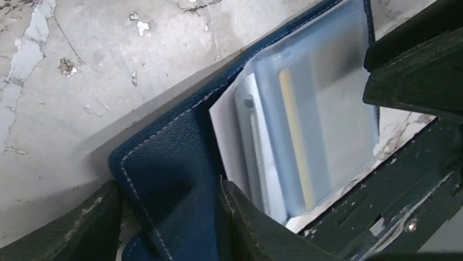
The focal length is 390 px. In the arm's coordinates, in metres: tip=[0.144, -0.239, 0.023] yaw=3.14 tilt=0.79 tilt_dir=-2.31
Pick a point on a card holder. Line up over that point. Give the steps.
Card holder: pixel (166, 170)
Going straight down, the gripper lands at: (156, 180)
Gap right in the picture ~ 0.005 m
Gap up in the picture ~ 0.003 m
Picture right, in the arm's axes = (cos(yaw), sin(yaw)) = (cos(3.14), sin(3.14)) = (-1.000, 0.002)
Picture up, in the arm's axes = (-sin(yaw), cos(yaw)) = (-0.002, -1.000)
Move = gap right * picture right + gap up * picture up = 0.005 * (-1.000, 0.002) + 0.003 * (-0.002, -1.000) = (-0.005, -0.003) m
Target = tip + move = (0.144, -0.239) + (-0.005, -0.003) = (0.139, -0.242) m
Distance to move = sqrt((-0.005)**2 + (-0.003)**2) = 0.006 m
Lined up to begin with (within 0.02 m)? 0.006 < 0.02, so yes
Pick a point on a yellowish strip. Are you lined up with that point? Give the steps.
Yellowish strip: pixel (286, 85)
Going straight down, the gripper lands at: (156, 180)
Gap right in the picture ~ 0.063 m
Gap up in the picture ~ 0.033 m
Picture right, in the arm's axes = (cos(yaw), sin(yaw)) = (cos(3.14), sin(3.14)) = (-1.000, 0.002)
Picture up, in the arm's axes = (-sin(yaw), cos(yaw)) = (-0.002, -1.000)
Move = gap right * picture right + gap up * picture up = 0.063 * (-1.000, 0.002) + 0.033 * (-0.002, -1.000) = (-0.063, -0.033) m
Target = tip + move = (0.144, -0.239) + (-0.063, -0.033) = (0.081, -0.272) m
Distance to move = sqrt((-0.063)**2 + (-0.033)**2) = 0.071 m
Lined up (within 0.02 m)? 0.071 >= 0.02, so no
